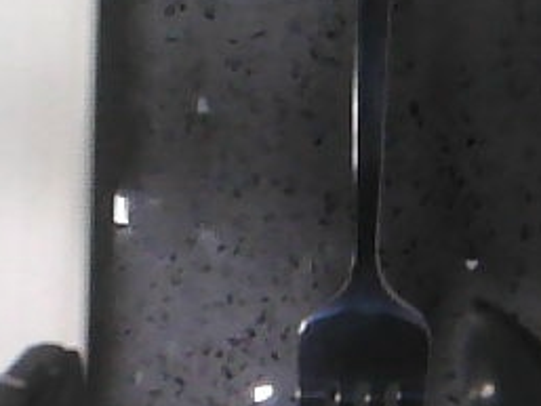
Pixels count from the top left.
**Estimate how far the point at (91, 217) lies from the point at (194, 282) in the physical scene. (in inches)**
0.9 inches

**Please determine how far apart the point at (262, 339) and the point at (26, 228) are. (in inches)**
1.9 inches

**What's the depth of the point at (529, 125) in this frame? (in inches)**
7.5 inches

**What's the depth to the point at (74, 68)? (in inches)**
7.3 inches

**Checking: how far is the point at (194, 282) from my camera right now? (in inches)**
7.8 inches

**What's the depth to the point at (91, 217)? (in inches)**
7.5 inches

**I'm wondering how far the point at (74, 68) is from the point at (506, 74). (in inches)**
3.1 inches

